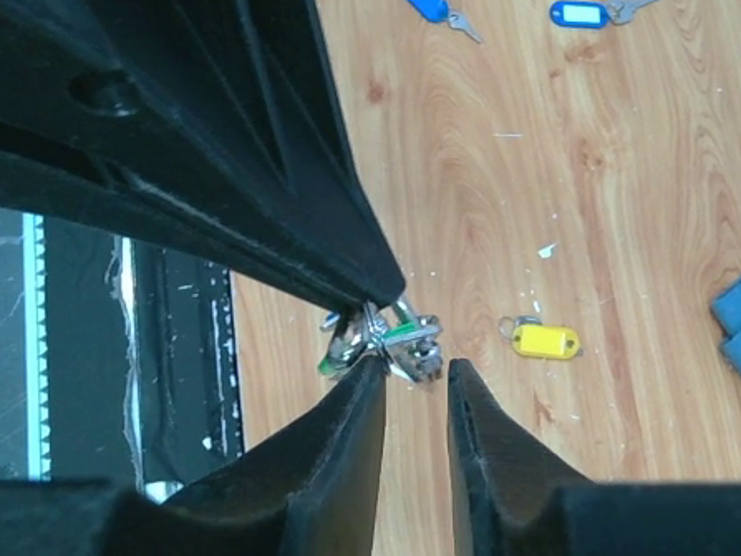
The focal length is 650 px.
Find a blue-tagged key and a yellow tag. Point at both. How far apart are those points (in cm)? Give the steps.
Blue-tagged key: at (567, 12), depth ≈ 51.6 cm
Yellow tag: at (534, 339), depth ≈ 45.6 cm
Gap across the image ≈ 26.0 cm
Depth gap = 51.6 - 45.6 = 6.0 cm
Total distance = sqrt(gap across the image^2 + depth gap^2) = sqrt(26.0^2 + 6.0^2) = 26.7 cm
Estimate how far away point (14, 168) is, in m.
0.100
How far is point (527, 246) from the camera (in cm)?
47.7
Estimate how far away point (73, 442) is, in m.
0.407
